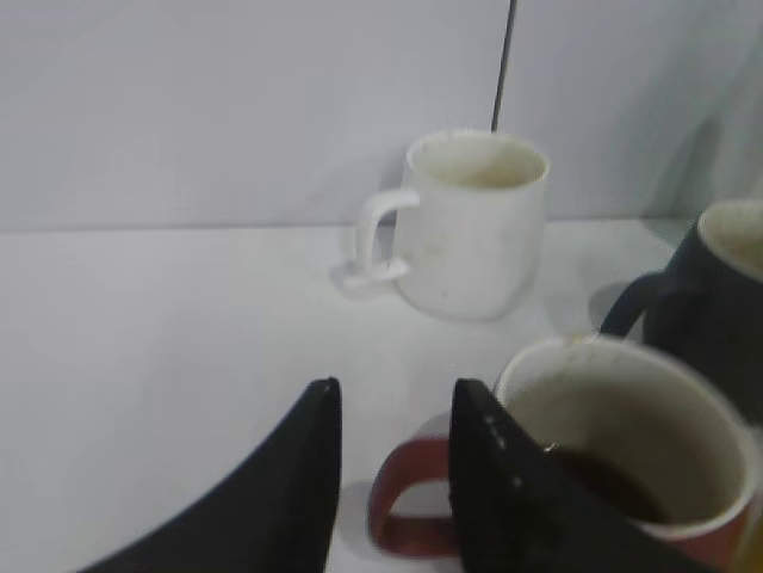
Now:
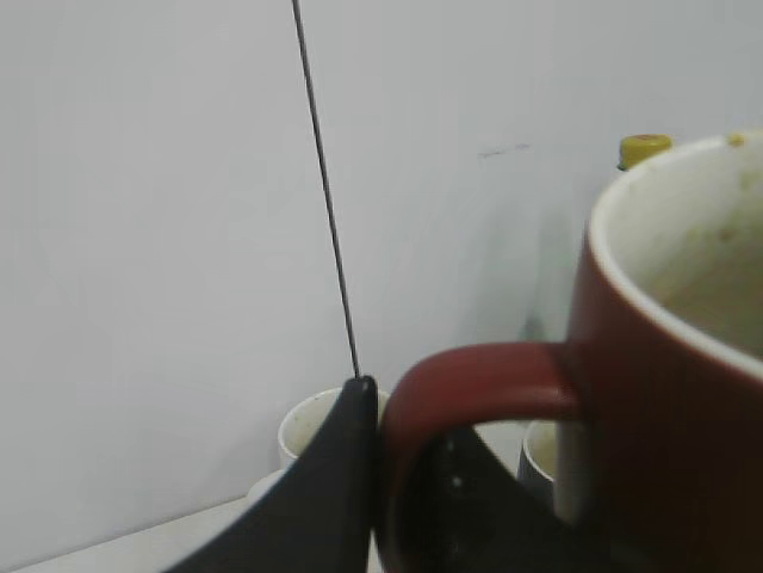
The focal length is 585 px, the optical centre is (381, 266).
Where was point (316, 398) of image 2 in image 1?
[451, 137]
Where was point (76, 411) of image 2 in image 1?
[194, 77]
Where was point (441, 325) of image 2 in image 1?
[609, 93]
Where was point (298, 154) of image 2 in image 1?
out of view
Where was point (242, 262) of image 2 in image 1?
out of view
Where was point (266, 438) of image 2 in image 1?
[379, 171]
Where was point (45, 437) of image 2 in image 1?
[159, 98]
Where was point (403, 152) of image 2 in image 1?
out of view
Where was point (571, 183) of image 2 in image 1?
out of view
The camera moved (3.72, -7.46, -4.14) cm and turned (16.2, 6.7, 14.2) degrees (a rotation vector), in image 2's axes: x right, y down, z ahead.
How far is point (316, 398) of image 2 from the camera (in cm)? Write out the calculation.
Match in image 1: (451, 137)
Lens distortion: small
Without the rotation = (451, 137) rotated by (-16.2, -6.7, -14.2) degrees = (369, 299)
Parallax in y = 299 − 398 = -99 px
Pixels from centre = 299 − 266 = 33 px
Depth = (focal length × move down − pixels from centre × move ahead) / parallax = (585 × (-7.46) − 33 × (-4.14)) / (-99) = (-4364.1 − (-136.62)) / (-99) = -4227.48 / (-99) = 42.7 cm
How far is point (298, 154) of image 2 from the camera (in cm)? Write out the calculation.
Match in image 1: out of view, so can't triangulate
Estimated depth ≈ 39.8 cm
